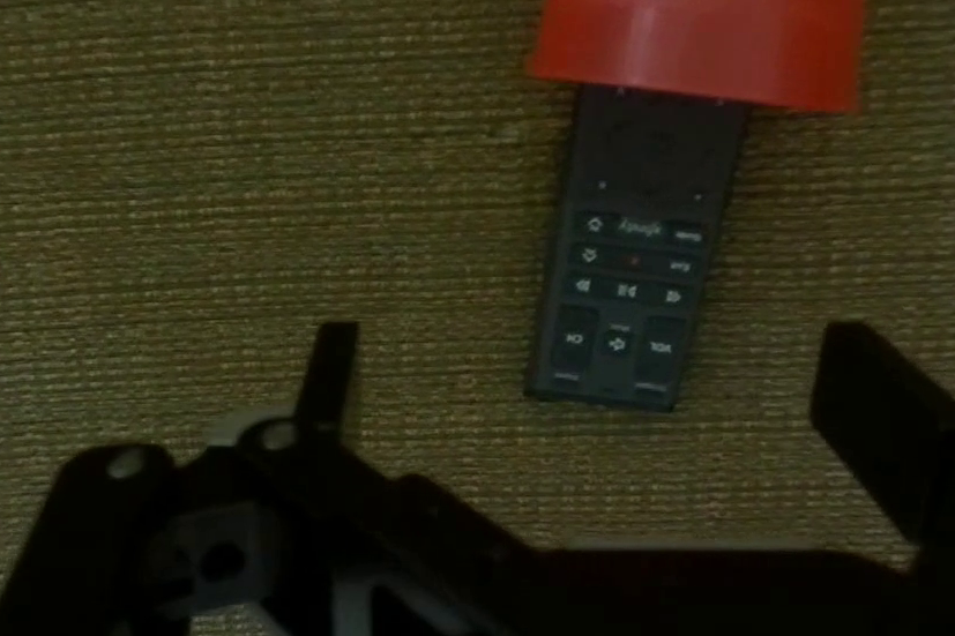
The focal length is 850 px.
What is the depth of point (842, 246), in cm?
24.5
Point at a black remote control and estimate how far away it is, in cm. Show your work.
Location: (653, 155)
Edge pixels: (554, 235), (707, 262)
Size in pixels = √((707 − 554)² + (262 − 235)²) = 155 px
Physical size ≈ 4.2 cm
Distance from the camera = focal length × physical size / size in pixels = 850 × 4.2 / 155 = 23.0 cm
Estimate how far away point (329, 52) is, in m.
0.240
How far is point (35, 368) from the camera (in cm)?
27.4
